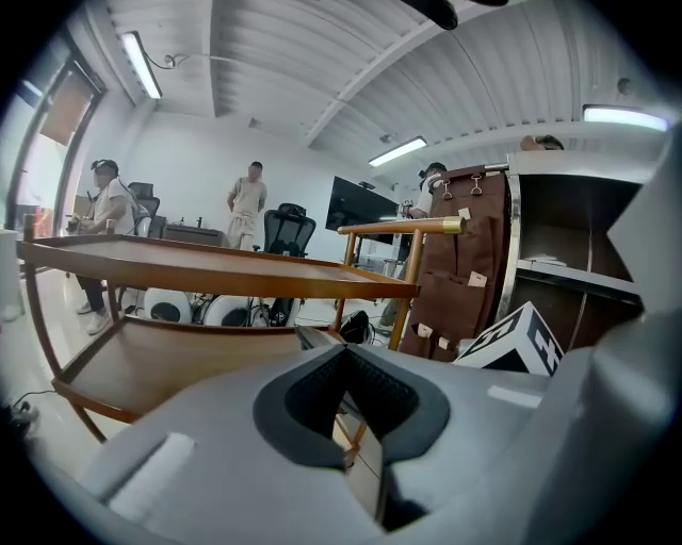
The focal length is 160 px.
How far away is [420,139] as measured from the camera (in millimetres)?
1712

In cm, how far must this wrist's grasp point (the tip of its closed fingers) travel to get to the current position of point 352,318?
80.2

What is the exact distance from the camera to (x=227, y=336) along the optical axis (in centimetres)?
33.0

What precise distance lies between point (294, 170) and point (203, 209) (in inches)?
66.19

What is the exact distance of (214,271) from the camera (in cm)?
12.0

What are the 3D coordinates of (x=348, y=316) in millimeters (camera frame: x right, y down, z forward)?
(43, 264, 884)

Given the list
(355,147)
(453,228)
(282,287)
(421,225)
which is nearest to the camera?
(282,287)

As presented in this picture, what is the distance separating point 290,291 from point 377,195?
2.446m

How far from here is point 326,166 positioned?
114.34 inches

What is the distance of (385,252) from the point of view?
3110 mm

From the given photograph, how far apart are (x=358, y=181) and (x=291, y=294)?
383.2cm

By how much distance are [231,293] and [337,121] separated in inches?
122.87

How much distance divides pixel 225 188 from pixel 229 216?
457 mm

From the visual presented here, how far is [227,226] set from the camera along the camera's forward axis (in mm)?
2165

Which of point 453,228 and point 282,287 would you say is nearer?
point 282,287

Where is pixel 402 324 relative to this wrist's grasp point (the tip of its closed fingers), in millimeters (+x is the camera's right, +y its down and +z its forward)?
(112, 54, 186)

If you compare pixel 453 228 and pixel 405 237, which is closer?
pixel 453 228

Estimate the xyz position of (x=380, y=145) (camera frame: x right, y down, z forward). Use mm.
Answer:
(738, -2341, 2510)

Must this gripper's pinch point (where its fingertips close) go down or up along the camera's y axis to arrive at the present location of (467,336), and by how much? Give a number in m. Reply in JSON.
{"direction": "down", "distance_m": 0.141}

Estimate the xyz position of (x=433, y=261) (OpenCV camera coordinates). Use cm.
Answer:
(31.6, -3.0, 50.9)

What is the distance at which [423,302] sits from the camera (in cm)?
52.3

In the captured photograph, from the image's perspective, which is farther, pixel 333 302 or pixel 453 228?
pixel 333 302

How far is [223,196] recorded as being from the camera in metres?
2.046

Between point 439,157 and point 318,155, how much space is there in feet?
7.769

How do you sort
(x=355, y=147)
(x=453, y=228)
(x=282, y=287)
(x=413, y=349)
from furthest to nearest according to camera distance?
(x=355, y=147)
(x=413, y=349)
(x=453, y=228)
(x=282, y=287)

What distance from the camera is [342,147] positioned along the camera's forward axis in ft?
9.044

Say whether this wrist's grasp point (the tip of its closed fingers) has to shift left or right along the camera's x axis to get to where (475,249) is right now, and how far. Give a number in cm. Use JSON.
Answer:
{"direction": "right", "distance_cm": 36.0}
